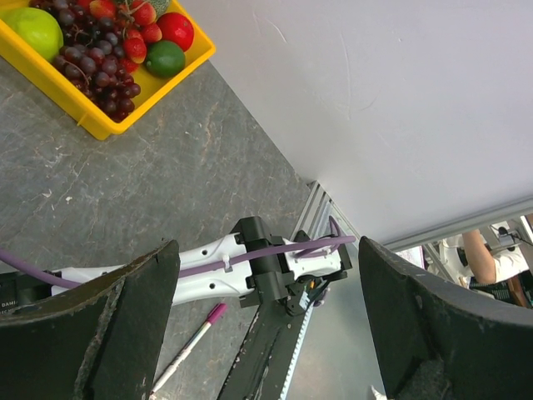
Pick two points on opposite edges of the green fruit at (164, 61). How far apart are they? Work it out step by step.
True span ≈ 6.6 cm
Opposite edges: (162, 76), (169, 41)
Span in pixels = √((169 − 162)² + (76 − 41)²) = 36 px
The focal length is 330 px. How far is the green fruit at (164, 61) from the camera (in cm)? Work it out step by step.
Distance = focal length × true span ÷ span in pixels = 330 × 6.6 ÷ 36 = 60.5 cm
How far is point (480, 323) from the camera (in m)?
0.063
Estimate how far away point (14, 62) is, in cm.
43.7
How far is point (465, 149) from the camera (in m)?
0.769
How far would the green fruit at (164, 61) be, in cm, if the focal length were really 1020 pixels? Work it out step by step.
Distance = focal length × true span ÷ span in pixels = 1020 × 6.6 ÷ 36 = 187.0 cm
